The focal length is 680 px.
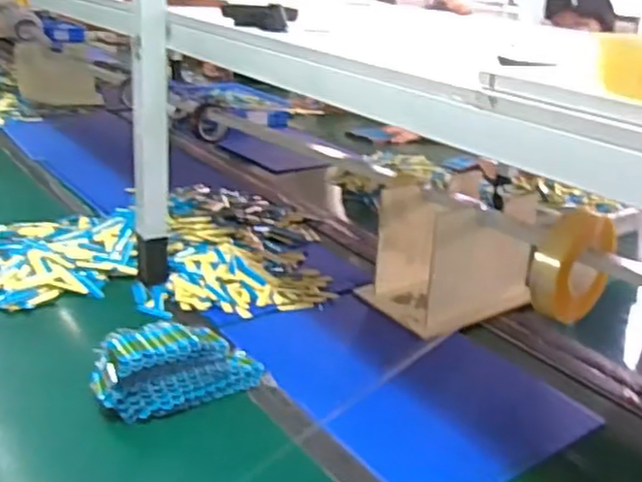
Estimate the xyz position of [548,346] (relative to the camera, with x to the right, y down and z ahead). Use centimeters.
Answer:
(39.2, 18.1, 115.8)

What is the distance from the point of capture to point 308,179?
6.513ft

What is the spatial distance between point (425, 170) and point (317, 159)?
33.2 centimetres

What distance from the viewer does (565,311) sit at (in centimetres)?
100.2

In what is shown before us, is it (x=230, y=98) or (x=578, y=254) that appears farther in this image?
(x=230, y=98)

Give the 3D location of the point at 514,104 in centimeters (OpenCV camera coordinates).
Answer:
(16.2, -11.4, 56.0)

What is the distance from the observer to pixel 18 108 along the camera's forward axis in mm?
2356

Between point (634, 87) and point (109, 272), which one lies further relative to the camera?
point (109, 272)

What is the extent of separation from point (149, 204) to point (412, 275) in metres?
0.488

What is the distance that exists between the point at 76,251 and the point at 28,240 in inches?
4.05

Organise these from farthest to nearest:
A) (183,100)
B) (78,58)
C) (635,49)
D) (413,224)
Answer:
(78,58) → (183,100) → (413,224) → (635,49)

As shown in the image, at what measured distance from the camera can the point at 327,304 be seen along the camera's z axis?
120.8 cm

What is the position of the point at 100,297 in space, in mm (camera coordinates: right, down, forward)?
(-374, 95, 1198)

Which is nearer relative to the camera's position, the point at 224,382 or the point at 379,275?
the point at 224,382

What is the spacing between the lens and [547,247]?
3.248ft

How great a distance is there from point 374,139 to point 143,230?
1.326 meters

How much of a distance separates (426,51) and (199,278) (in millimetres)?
585

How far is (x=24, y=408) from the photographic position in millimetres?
1141

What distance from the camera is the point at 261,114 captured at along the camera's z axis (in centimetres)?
246.9

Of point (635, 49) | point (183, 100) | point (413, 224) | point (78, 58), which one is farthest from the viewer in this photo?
point (78, 58)

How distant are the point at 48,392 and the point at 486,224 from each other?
0.762m

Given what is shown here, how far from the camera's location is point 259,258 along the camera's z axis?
1.320 metres

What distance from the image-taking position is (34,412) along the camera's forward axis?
1.135 m
